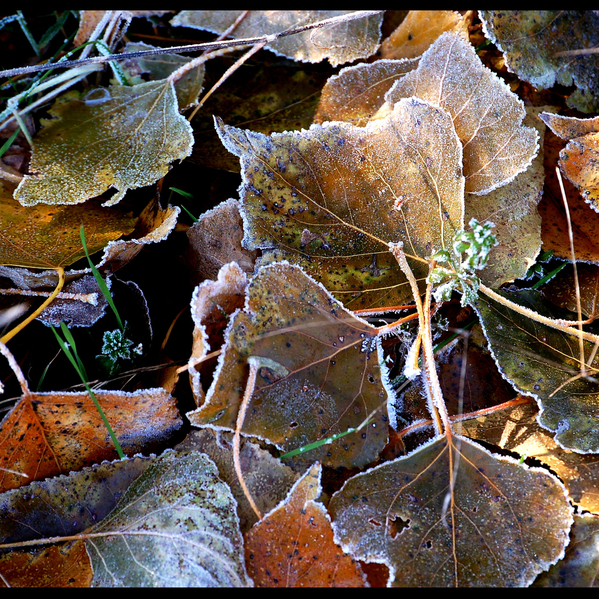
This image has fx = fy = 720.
What's the distance from my viewpoint to the frosted leaf at [299, 43] (millimetres)? Return JSON. -> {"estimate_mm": 220}
